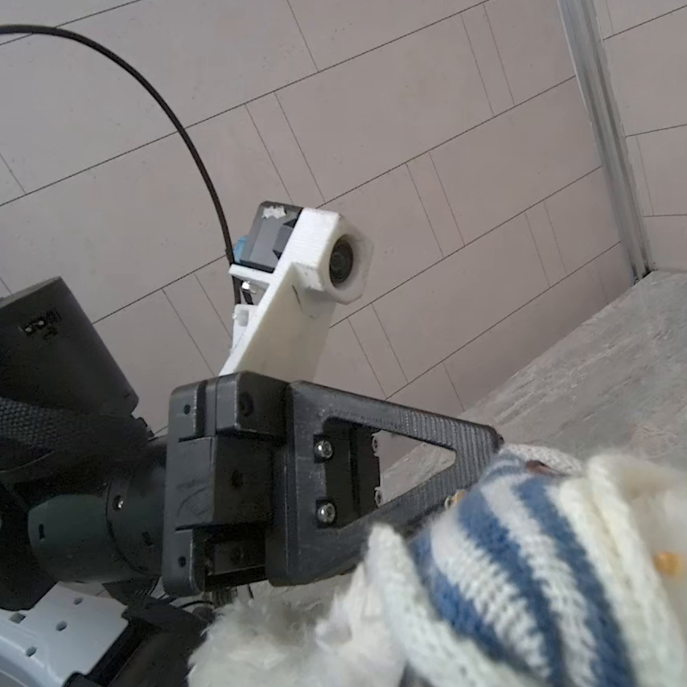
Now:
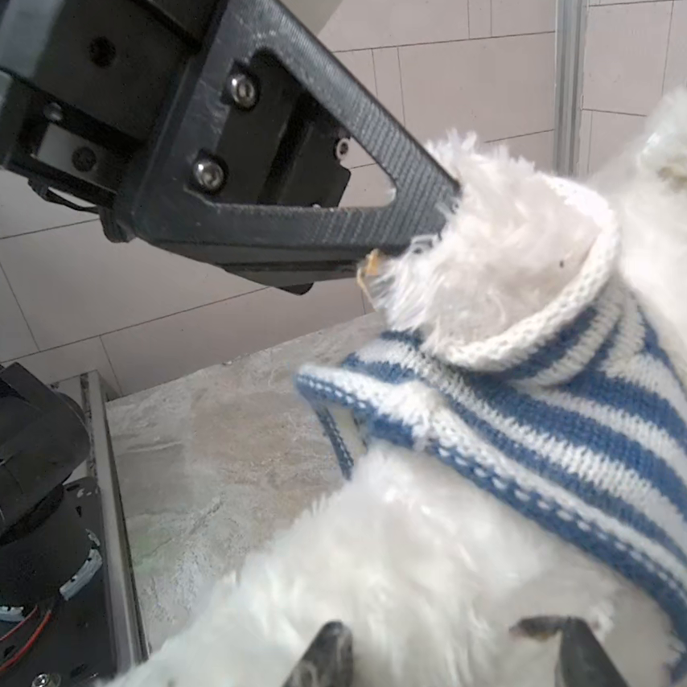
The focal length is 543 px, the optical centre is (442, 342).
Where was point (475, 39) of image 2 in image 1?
[500, 113]
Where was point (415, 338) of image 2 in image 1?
moved
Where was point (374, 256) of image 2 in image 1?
moved
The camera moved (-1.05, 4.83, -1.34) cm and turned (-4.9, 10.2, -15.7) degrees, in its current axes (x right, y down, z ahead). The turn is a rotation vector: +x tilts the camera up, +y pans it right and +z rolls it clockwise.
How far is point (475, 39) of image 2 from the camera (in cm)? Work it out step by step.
In image 1: (500, 113)
Lens distortion: small, but non-square pixels can throw off triangulation
Depth ≈ 75.8 cm
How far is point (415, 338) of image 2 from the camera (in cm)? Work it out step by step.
In image 1: it moved, so can't triangulate
Depth ≈ 11.5 cm
